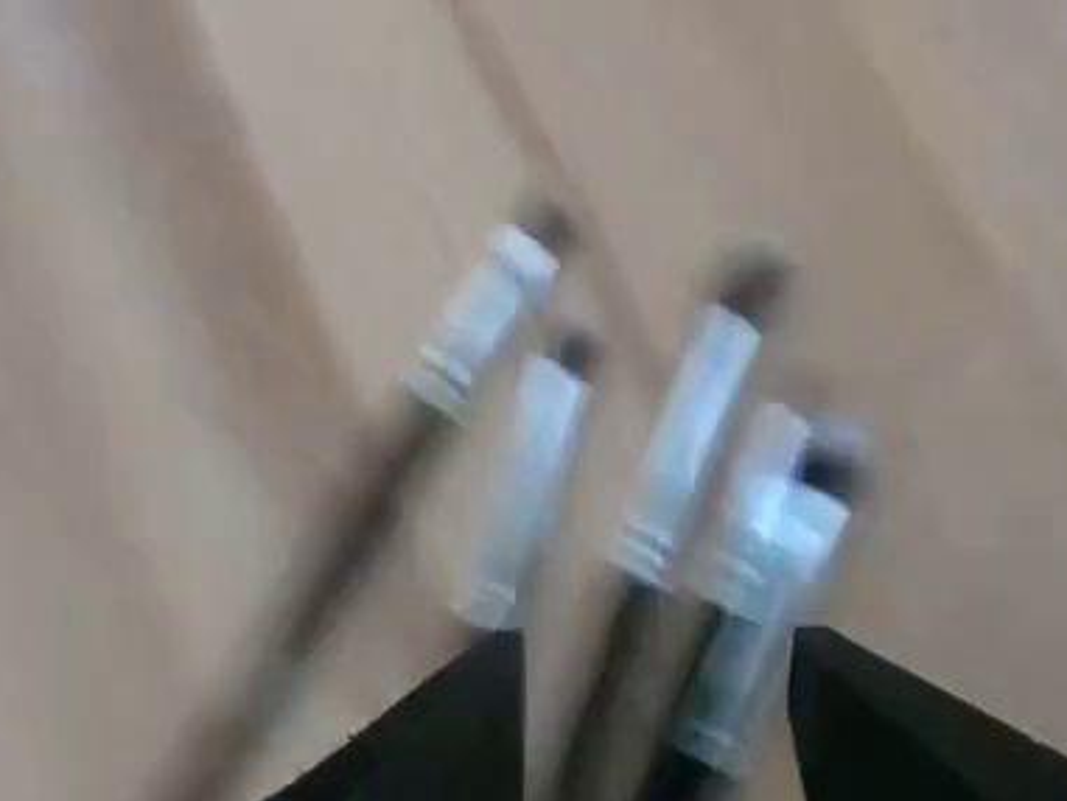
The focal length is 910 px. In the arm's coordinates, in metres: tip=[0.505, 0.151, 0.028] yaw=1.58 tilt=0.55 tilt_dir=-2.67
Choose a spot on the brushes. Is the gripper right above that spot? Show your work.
Brushes: pixel (628, 533)
Where the gripper would land: (674, 657)
Error right in the picture ≈ -0.007 m
Error up in the picture ≈ 0.018 m
Picture right, in the arm's axes = (cos(yaw), sin(yaw)) = (cos(1.58), sin(1.58)) = (-0.009, 1.000)
Picture up, in the arm's axes = (-sin(yaw), cos(yaw)) = (-1.000, -0.009)
Move = error right × picture right + error up × picture up = -0.007 × (-0.009, 1.000) + 0.018 × (-1.000, -0.009) = (-0.018, -0.007) m
New position = tip + move = (0.505, 0.151) + (-0.018, -0.007) = (0.487, 0.144) m
Distance to move = √((-0.018)² + (-0.007)²) = 0.019 m
Lined up (within 0.02 m)? 0.019 < 0.02, so yes
